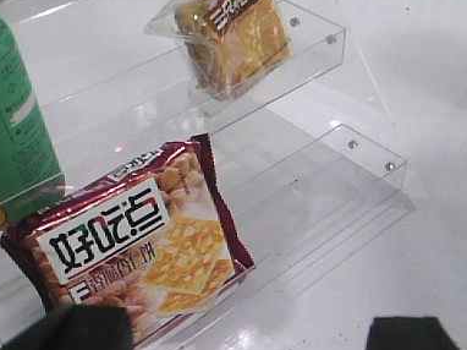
For a two-finger grasp, how wide is the maroon cracker packet, in centimeters? Just the number.
13.8
